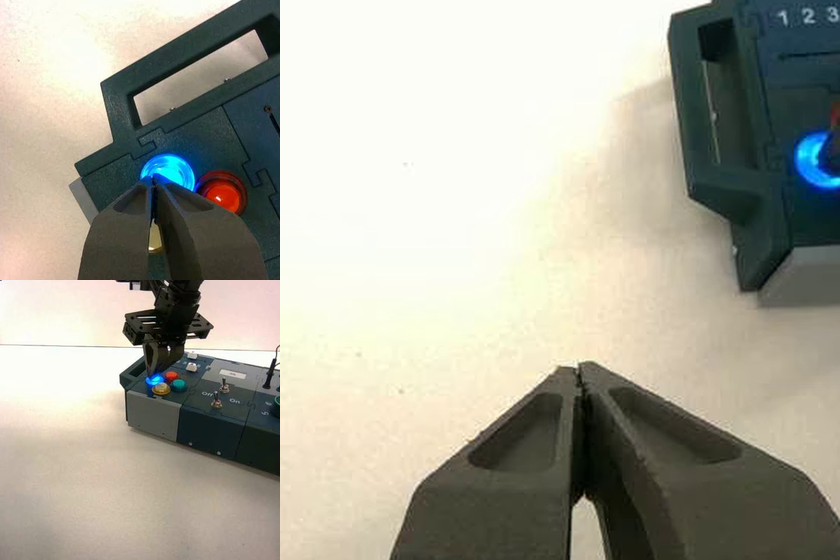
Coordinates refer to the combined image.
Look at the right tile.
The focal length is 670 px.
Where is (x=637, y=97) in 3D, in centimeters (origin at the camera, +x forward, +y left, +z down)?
(49.1, -5.7, -13.5)

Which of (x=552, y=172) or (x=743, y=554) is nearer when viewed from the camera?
(x=743, y=554)

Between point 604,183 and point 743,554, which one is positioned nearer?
point 743,554

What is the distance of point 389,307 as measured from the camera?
438 millimetres

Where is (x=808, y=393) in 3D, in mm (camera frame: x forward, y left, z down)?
(418, -154, 71)

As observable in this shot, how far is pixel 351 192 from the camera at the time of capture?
0.467 m

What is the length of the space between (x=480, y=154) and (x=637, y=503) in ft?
1.341

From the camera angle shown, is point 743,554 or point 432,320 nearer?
point 743,554

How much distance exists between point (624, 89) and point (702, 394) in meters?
0.229

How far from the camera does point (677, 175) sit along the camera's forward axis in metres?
0.469

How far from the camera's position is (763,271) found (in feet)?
1.279

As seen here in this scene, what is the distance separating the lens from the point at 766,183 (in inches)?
14.58

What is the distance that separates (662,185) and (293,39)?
1.017 feet

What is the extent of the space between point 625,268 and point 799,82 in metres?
0.154

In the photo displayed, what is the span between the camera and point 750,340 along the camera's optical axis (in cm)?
43.0

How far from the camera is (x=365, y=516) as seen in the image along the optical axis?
395mm

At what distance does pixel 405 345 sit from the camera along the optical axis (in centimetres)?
43.0
